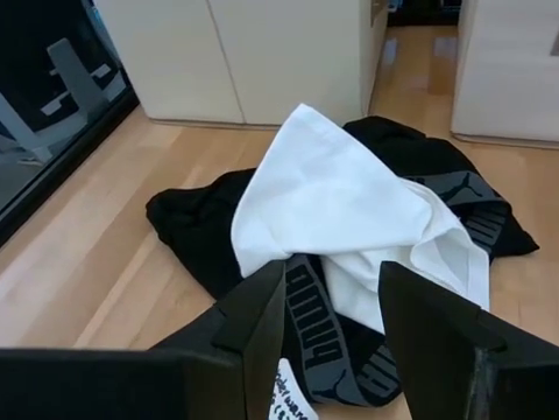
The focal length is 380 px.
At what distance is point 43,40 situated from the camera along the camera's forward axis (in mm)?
1209

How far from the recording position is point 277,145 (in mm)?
280

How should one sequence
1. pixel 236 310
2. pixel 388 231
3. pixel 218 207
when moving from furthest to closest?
pixel 218 207 > pixel 388 231 > pixel 236 310

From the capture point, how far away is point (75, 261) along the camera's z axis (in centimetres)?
34.7

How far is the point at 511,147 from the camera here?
14.37 inches

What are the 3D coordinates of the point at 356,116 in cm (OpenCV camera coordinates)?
(8.2, -9.9, 39.9)

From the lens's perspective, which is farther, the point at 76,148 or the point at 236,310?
the point at 76,148

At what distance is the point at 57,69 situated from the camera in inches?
49.95

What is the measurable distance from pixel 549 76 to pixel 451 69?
186 millimetres

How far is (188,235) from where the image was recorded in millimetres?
323

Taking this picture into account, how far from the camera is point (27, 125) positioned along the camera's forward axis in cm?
127.1

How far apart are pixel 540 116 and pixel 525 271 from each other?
154 millimetres

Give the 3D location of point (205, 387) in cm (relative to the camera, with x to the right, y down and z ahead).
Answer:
(-0.9, 2.1, 4.4)

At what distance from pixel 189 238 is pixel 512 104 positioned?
1.022 ft

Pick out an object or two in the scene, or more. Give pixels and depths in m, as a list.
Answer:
- white garment (348, 210): 0.242 m
- grey lettered waistband (319, 340): 0.242 m

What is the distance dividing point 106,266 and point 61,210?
11.1 cm

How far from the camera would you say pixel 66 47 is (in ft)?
4.165

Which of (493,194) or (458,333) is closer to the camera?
(458,333)
